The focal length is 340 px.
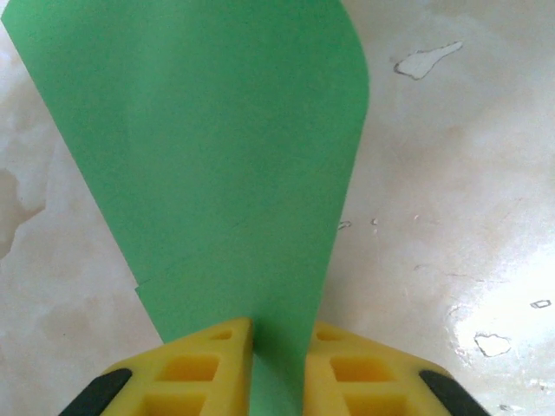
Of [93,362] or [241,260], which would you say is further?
[93,362]

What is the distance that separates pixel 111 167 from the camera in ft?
0.379

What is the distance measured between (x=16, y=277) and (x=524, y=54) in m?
0.184

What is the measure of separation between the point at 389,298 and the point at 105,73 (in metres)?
0.114

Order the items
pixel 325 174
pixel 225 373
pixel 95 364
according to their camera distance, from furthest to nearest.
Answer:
1. pixel 95 364
2. pixel 325 174
3. pixel 225 373

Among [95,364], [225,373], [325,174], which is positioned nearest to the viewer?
[225,373]

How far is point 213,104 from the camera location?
0.334 feet

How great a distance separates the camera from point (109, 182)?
11.7 centimetres

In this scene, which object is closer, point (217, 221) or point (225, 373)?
point (225, 373)

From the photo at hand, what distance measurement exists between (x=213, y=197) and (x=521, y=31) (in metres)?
0.092

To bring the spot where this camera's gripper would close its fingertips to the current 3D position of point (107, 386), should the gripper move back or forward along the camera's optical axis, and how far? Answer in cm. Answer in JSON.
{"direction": "back", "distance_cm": 3.5}

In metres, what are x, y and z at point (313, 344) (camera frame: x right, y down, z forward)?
(0.009, 0.029, 0.074)

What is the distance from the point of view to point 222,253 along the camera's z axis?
0.105 meters

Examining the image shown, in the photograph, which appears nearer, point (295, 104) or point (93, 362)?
point (295, 104)

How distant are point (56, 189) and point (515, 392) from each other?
0.524ft

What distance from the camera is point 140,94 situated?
10.9 centimetres

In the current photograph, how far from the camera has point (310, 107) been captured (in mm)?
94

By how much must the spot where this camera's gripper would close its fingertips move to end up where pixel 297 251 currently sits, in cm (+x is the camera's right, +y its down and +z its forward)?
(0.6, -2.3, 0.4)

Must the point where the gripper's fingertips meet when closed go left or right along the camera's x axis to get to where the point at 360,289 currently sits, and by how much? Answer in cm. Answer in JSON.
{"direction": "right", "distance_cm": 2.5}

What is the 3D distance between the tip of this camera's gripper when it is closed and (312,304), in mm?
13

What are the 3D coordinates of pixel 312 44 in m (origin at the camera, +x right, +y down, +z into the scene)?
(0.011, -0.045, 0.092)

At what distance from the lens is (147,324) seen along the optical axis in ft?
0.393

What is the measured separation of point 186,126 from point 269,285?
55 mm

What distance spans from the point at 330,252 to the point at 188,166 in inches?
2.00

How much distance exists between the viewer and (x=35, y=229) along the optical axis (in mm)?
130

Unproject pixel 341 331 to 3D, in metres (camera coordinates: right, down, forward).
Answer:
(0.017, 0.029, 0.081)

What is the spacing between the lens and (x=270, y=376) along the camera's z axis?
92mm
